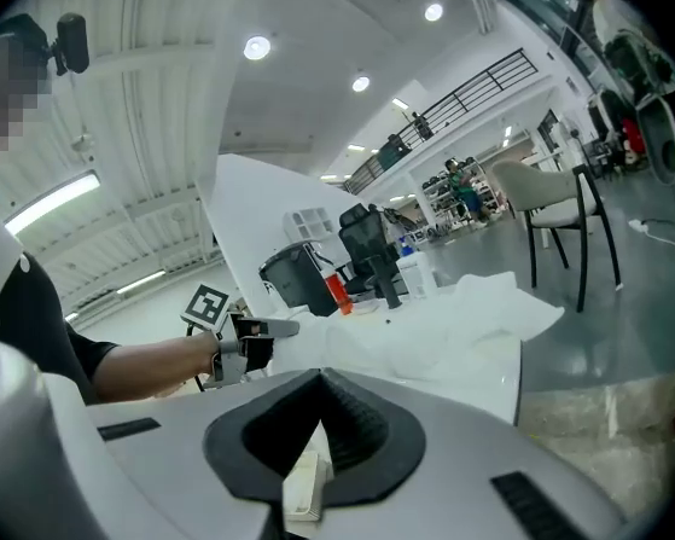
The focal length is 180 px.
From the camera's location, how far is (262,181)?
3.268 metres

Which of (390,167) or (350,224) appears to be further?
(390,167)

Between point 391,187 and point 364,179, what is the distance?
1.238 m

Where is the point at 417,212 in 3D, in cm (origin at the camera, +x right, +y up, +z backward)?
(279.6, 203.2, -604.2)

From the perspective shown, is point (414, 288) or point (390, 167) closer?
point (414, 288)

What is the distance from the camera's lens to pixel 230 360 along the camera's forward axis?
0.750ft

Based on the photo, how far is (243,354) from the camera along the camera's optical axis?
0.260 meters

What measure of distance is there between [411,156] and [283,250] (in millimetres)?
5582

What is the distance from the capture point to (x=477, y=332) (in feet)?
0.852

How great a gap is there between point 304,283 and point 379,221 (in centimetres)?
97.7

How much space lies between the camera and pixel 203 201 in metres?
1.792

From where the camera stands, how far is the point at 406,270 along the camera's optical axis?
0.497 metres

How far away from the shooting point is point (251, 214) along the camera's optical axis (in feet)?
9.480

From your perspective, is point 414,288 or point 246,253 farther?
point 246,253

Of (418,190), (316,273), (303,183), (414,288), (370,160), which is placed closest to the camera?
(414,288)

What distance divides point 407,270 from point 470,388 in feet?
1.162

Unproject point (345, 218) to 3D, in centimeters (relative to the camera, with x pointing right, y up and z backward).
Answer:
(9.9, 58.4, -201.5)

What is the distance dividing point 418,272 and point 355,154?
746.0cm

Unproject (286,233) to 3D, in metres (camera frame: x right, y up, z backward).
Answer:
(-0.945, 0.689, -3.309)

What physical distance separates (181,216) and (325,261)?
105.51 inches

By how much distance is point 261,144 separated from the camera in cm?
523.7

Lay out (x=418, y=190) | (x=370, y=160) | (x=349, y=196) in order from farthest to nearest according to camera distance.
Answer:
(x=370, y=160) > (x=418, y=190) > (x=349, y=196)

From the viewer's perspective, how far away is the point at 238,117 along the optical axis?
3825mm
